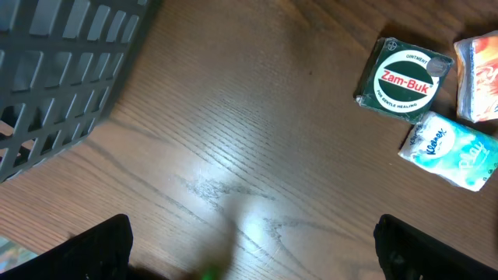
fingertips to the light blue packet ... 233 mm
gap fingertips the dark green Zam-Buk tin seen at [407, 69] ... 216 mm
